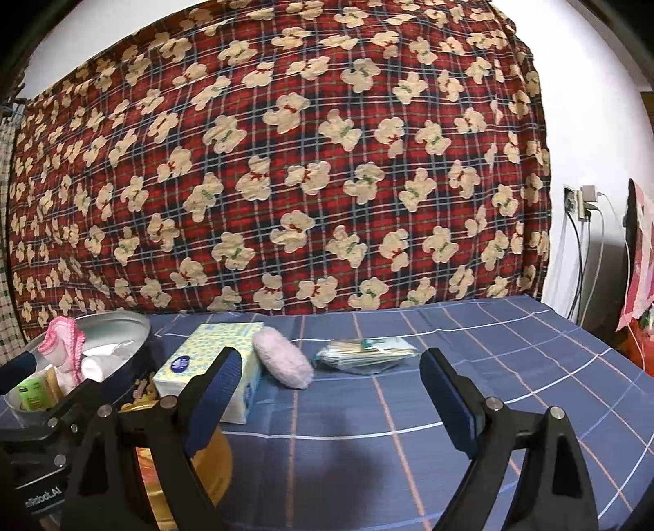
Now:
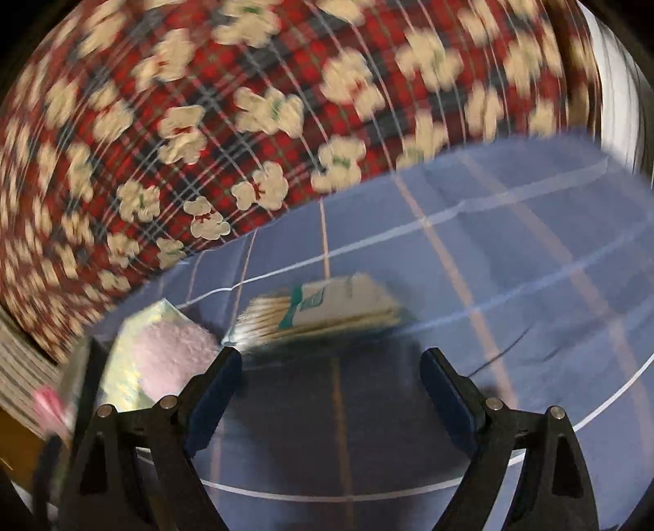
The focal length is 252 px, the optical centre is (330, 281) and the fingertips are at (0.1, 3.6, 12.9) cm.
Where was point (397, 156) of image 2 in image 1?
[402, 301]
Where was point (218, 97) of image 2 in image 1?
[327, 222]
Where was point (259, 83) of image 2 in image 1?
[350, 227]
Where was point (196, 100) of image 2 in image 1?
[314, 215]
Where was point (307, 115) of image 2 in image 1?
[365, 258]
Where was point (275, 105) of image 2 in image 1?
[351, 244]
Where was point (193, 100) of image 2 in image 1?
[312, 215]
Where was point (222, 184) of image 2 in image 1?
[297, 275]
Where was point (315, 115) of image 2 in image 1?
[369, 260]
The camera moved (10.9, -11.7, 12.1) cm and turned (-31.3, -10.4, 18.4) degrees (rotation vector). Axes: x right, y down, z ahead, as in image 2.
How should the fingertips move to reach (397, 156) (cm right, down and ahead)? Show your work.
Match in image 1: (402, 301)
Lens distortion: large, but it mostly cancels out here
Corrected for the turn = (402, 301) rotated by (31.3, 10.4, -18.4) degrees = (448, 111)
Disparity in x = 448 - 397 = 51 px
Pixels from centre = 448 - 330 = 118 px
Depth = (focal length * move right - pixels from centre * move ahead) / disparity = (252 * 10.9 - 118 * 12.1) / 51 = (2746.8 - 1427.8) / 51 = 1319 / 51 = 25.9 cm
Right of the camera ≈ 7.8 cm
Down from the camera ≈ -14.5 cm
Offset = (right, down, depth) - fingertips = (7.8, -14.5, 25.9) - (0.1, 3.6, 12.9) = (7.7, -18.1, 13.0) cm
If I closed now, would that point be between the fingertips? no
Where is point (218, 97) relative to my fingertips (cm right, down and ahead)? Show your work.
Match in image 1: (327, 222)
Lens distortion: too large to triangulate
Estimated depth ≈ 18.6 cm
Right of the camera ≈ -11.3 cm
Down from the camera ≈ -18.8 cm
Offset = (right, down, depth) - fingertips = (-11.3, -18.8, 18.6) - (0.1, 3.6, 12.9) = (-11.4, -22.4, 5.7) cm
If I closed now, would that point be between the fingertips? no
